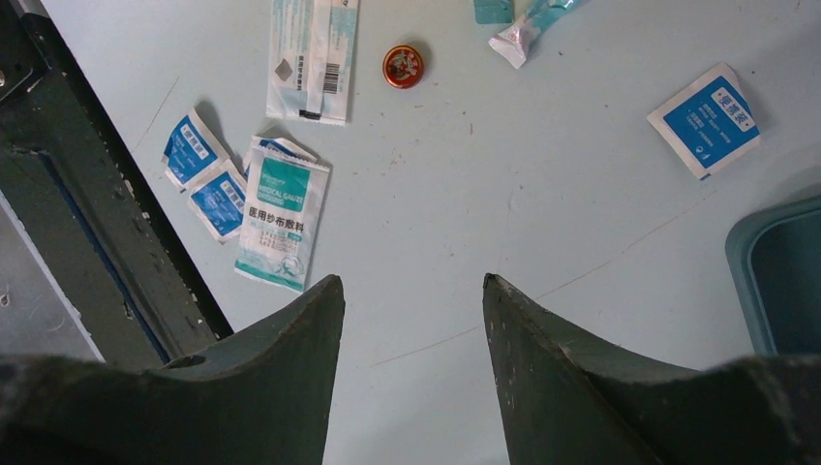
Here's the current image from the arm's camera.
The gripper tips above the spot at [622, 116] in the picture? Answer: No.
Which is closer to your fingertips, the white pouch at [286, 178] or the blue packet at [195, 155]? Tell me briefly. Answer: The nearer one: the white pouch.
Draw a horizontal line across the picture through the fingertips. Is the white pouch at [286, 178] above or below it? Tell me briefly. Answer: The white pouch at [286, 178] appears above the fingertips in the picture.
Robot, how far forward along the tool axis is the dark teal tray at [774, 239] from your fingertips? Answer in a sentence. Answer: That'd be 6.9 cm.
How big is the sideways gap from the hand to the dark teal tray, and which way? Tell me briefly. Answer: Probably 21.1 cm right.
